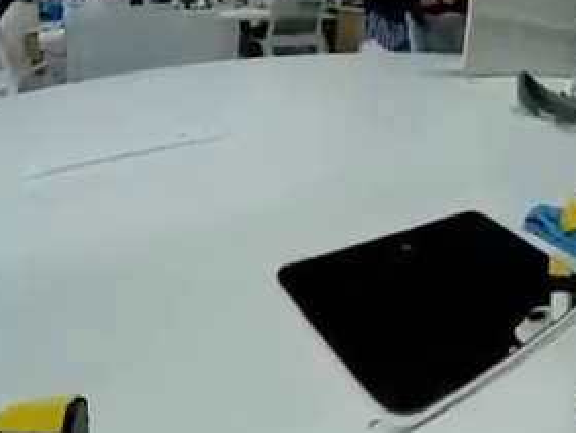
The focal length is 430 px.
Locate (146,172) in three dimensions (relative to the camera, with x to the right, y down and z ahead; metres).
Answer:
(-0.196, -0.061, 0.573)

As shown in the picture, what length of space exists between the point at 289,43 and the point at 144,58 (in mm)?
2462

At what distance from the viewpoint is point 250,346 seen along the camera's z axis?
0.29 meters

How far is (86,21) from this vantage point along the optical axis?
1.07 meters

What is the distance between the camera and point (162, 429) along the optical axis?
0.23m

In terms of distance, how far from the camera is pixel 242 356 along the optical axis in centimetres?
28.4

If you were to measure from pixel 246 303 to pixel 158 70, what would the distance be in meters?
1.09

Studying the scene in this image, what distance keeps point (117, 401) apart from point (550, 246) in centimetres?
41.0

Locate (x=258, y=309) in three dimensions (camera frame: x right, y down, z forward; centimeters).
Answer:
(-2.3, 7.0, 32.5)

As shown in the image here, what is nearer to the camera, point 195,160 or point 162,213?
point 162,213

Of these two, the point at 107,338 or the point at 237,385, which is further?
the point at 107,338

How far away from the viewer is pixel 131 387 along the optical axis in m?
0.26

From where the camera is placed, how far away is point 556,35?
46.93 inches

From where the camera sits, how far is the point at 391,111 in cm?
80.9

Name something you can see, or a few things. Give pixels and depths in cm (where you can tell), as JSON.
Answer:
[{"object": "dark rectangular mirror", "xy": [440, 309]}, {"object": "cloth", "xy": [568, 231], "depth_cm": 36.9}, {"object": "white table", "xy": [68, 293], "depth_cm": 34.8}]

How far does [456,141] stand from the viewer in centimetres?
65.7

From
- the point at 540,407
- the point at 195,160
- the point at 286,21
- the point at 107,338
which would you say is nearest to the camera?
the point at 540,407

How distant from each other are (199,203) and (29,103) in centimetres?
97.7
